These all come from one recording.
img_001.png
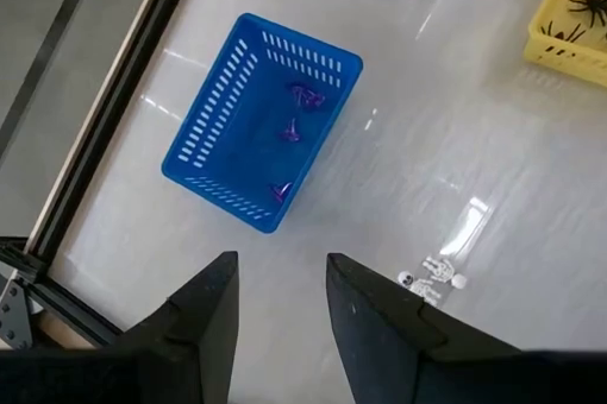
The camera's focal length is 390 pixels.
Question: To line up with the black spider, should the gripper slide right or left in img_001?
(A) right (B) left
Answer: A

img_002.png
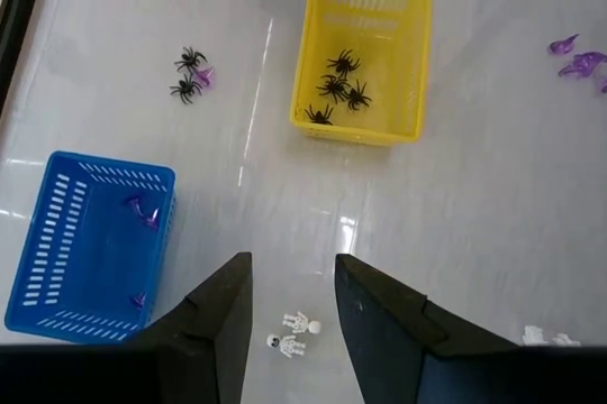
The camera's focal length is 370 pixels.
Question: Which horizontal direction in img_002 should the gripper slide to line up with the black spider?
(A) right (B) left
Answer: B

